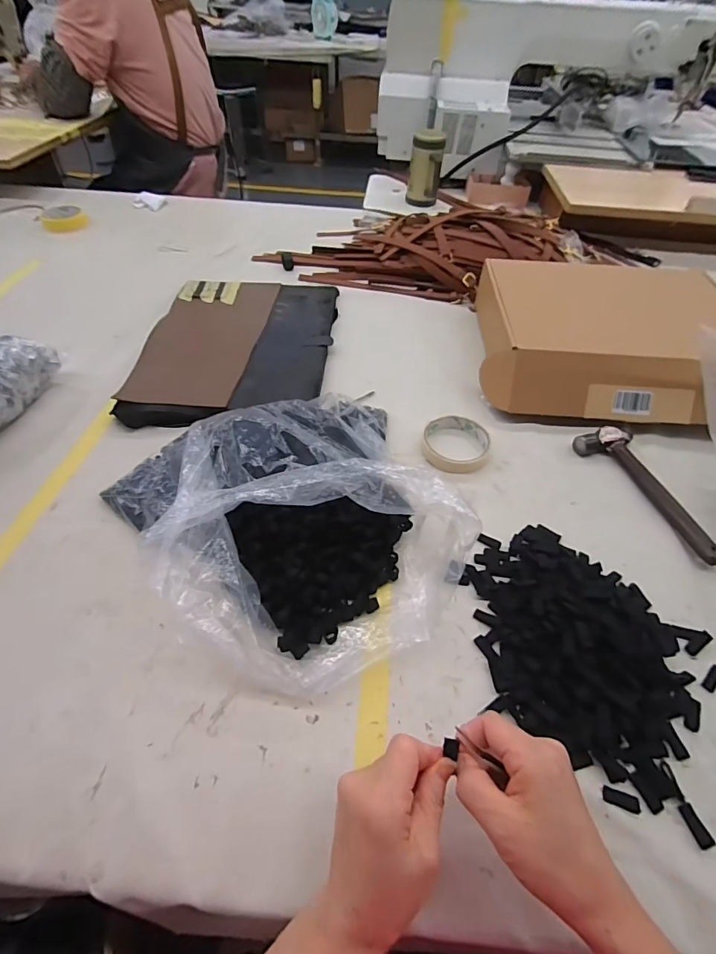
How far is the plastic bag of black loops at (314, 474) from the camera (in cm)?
43.2
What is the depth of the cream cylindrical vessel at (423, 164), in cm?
114.0
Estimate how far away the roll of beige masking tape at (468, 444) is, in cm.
54.5
